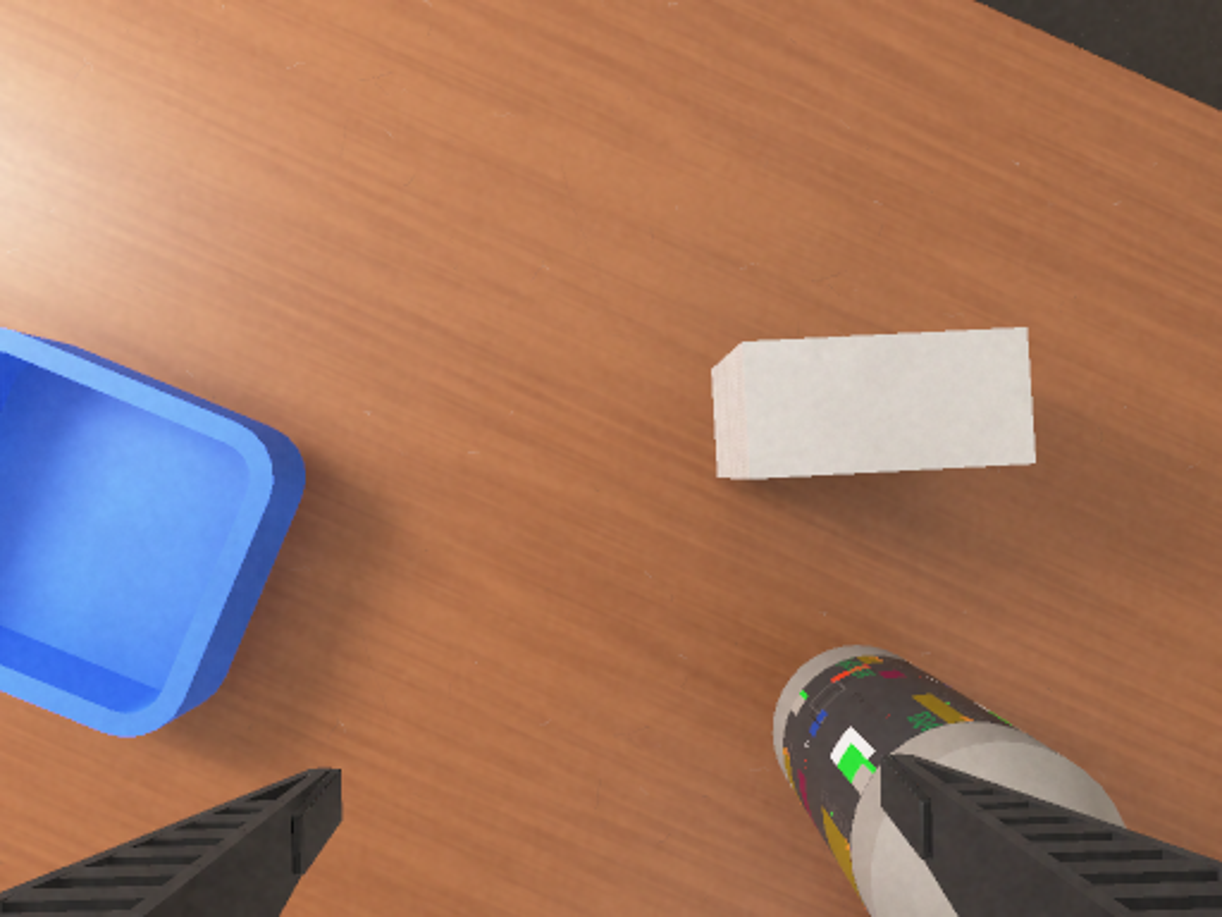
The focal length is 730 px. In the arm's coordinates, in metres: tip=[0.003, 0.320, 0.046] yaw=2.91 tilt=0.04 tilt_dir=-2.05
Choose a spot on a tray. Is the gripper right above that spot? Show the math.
Tray: at (127, 536)
Going straight down, the gripper lands at: (604, 616)
Error right in the picture ≈ -0.169 m
Error up in the picture ≈ 0.033 m
Picture right, in the arm's axes = (cos(yaw), sin(yaw)) = (cos(2.91), sin(2.91)) = (-0.973, 0.230)
Picture up, in the arm's axes = (-sin(yaw), cos(yaw)) = (-0.230, -0.973)
Move = error right × picture right + error up × picture up = -0.169 × (-0.973, 0.230) + 0.033 × (-0.230, -0.973) = (0.157, -0.071) m
New position = tip + move = (0.003, 0.320) + (0.157, -0.071) = (0.160, 0.249) m
Distance to move = √(0.157² + (-0.071)²) = 0.172 m
Lined up (within 0.02 m)? 0.172 ≥ 0.02, so no
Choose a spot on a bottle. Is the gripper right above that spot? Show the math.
Bottle: at (900, 715)
Going straight down, the gripper lands at: (604, 616)
Error right in the picture ≈ 0.080 m
Error up in the picture ≈ -0.015 m
Picture right, in the arm's axes = (cos(yaw), sin(yaw)) = (cos(2.91), sin(2.91)) = (-0.973, 0.230)
Picture up, in the arm's axes = (-sin(yaw), cos(yaw)) = (-0.230, -0.973)
Move = error right × picture right + error up × picture up = 0.080 × (-0.973, 0.230) + (-0.015) × (-0.230, -0.973) = (-0.074, 0.033) m
New position = tip + move = (0.003, 0.320) + (-0.074, 0.033) = (-0.071, 0.353) m
Distance to move = √((-0.074)² + 0.033²) = 0.081 m
Lined up (within 0.02 m)? 0.081 ≥ 0.02, so no
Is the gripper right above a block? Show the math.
Block: at (874, 404)
Going straight down, the gripper lands at: (604, 616)
Error right in the picture ≈ 0.079 m
Error up in the picture ≈ 0.070 m
Picture right, in the arm's axes = (cos(yaw), sin(yaw)) = (cos(2.91), sin(2.91)) = (-0.973, 0.230)
Picture up, in the arm's axes = (-sin(yaw), cos(yaw)) = (-0.230, -0.973)
Move = error right × picture right + error up × picture up = 0.079 × (-0.973, 0.230) + 0.070 × (-0.230, -0.973) = (-0.093, -0.050) m
New position = tip + move = (0.003, 0.320) + (-0.093, -0.050) = (-0.090, 0.270) m
Distance to move = √((-0.093)² + (-0.050)²) = 0.106 m
Lined up (within 0.02 m)? 0.106 ≥ 0.02, so no
